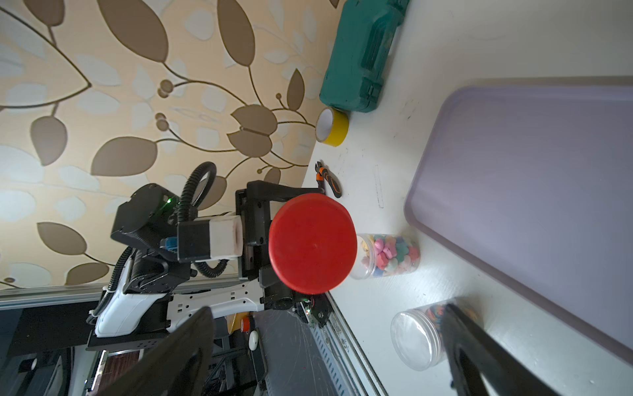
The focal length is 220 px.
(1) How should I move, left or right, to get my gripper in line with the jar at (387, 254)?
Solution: Right
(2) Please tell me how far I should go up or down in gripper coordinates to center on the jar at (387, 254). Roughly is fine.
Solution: 5 inches down
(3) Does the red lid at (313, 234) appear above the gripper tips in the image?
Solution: Yes
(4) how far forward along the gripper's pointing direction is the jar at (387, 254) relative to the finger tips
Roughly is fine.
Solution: ~8 inches
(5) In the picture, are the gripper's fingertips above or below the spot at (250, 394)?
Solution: Above
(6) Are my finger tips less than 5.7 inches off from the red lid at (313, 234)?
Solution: Yes
